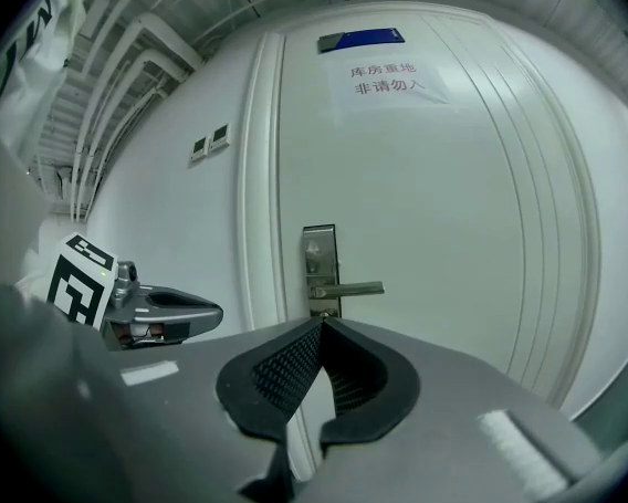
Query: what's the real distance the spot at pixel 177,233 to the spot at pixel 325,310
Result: approx. 22.4 inches
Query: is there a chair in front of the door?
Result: No, no chair there.
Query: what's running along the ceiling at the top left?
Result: White pipes
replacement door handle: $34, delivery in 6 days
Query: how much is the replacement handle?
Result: $34
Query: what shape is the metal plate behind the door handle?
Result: It's a tall, narrow rectangle.
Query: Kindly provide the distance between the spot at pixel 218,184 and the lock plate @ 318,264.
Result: approx. 15.0 inches
